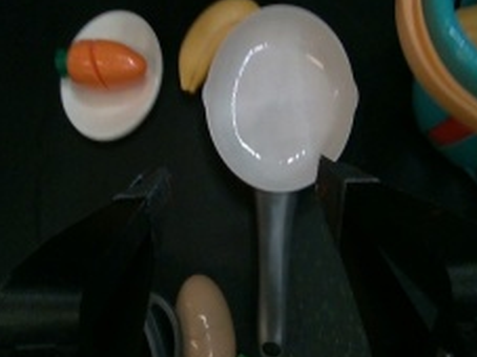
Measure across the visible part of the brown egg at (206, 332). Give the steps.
True size ~ 3.3 cm
Opposite edges: (184, 335), (232, 330)
Apparent size = sqrt((232 - 184)**2 + (335 - 330)**2) = 48 px
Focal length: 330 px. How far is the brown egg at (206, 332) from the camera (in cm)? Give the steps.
Distance = focal length * true size / apparent size = 330 * 3.3 / 48 = 22.7 cm
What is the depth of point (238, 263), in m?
0.26
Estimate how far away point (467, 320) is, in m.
0.07
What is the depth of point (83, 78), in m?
0.30
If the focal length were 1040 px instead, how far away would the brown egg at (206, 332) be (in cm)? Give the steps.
Distance = focal length * true size / apparent size = 1040 * 3.3 / 48 = 71.5 cm
